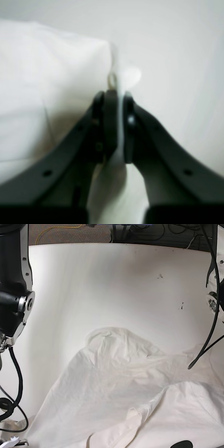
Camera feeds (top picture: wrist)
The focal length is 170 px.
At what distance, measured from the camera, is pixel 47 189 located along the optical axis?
5.3cm

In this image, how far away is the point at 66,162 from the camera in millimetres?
65

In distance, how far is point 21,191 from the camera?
5.2 cm

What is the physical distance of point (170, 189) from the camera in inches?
2.39

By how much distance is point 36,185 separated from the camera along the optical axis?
0.054 metres
